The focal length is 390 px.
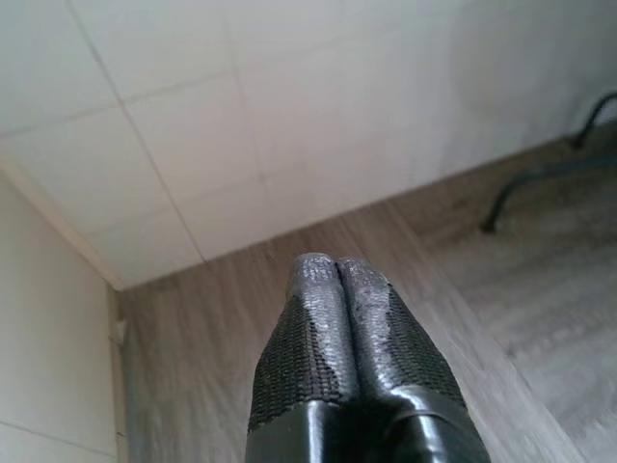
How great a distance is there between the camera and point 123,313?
88.4 cm

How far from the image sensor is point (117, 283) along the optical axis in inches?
35.24

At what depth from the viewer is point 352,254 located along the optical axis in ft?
3.066

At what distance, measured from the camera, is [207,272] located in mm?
934

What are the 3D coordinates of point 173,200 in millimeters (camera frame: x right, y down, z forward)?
(-282, -65, 787)

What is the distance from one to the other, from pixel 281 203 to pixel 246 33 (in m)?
0.386

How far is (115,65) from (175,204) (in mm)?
293

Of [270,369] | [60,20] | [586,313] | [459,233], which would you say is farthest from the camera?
[459,233]

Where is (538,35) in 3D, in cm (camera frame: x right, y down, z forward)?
(48.2, -42.4, 83.3)

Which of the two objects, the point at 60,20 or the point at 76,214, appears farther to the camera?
the point at 76,214

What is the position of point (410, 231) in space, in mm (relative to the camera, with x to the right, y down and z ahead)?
(239, -4, 967)

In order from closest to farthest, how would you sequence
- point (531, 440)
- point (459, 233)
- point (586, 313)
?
1. point (531, 440)
2. point (586, 313)
3. point (459, 233)

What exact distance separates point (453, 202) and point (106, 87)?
813 mm

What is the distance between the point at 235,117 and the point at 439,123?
1.577 feet

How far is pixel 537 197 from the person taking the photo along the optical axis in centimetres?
100.1

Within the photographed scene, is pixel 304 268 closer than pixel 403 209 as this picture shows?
Yes

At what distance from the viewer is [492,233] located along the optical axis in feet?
3.096

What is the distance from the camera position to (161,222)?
817mm

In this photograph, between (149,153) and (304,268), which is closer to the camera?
(304,268)

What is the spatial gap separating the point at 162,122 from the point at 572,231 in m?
0.935

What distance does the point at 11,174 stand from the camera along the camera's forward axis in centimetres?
63.4

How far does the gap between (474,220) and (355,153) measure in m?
0.352

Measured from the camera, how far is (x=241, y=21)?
23.27 inches
